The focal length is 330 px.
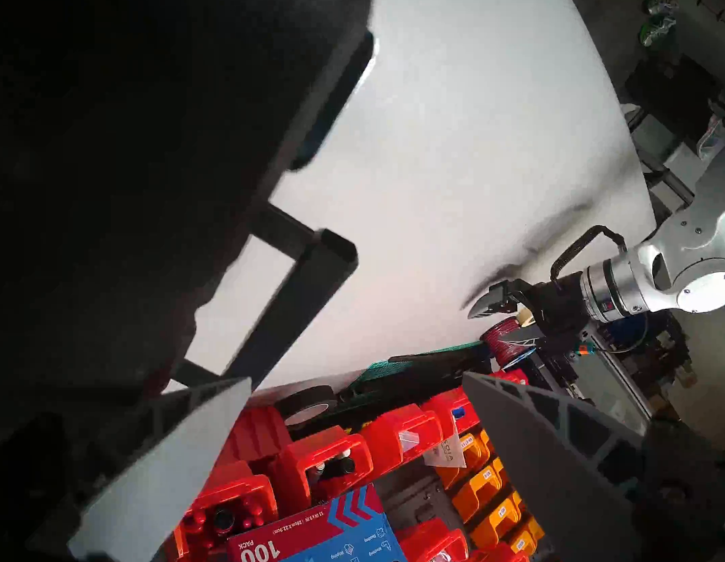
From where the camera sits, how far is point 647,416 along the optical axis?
1.672 metres

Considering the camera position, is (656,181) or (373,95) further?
(656,181)

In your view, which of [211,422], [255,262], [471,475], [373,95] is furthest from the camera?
[471,475]

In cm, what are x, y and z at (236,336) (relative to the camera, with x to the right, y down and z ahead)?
(-11.4, 5.0, 29.0)

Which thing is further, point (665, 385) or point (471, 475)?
point (665, 385)

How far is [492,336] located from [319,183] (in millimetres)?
652

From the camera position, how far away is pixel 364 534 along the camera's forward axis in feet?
1.069

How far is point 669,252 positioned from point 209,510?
566 millimetres

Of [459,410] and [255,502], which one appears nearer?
[255,502]

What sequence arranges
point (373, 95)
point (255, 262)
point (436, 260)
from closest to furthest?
1. point (373, 95)
2. point (255, 262)
3. point (436, 260)

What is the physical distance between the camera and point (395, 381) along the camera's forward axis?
676 millimetres

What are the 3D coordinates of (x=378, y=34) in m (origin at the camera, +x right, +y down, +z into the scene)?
(0.008, -0.113, 0.140)

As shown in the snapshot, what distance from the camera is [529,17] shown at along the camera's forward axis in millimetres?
161

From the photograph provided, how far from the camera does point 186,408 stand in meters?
0.082

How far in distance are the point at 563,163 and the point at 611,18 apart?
5.966 ft

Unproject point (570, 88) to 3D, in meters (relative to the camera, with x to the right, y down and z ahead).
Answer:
(0.156, -0.144, 0.222)

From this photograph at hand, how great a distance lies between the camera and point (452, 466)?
0.568 metres

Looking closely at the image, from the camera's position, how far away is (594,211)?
0.448 metres

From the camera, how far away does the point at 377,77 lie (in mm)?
157

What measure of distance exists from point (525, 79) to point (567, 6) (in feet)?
0.174

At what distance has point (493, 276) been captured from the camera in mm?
466

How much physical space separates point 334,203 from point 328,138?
1.96 inches

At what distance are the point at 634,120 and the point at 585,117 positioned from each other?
8.639 ft
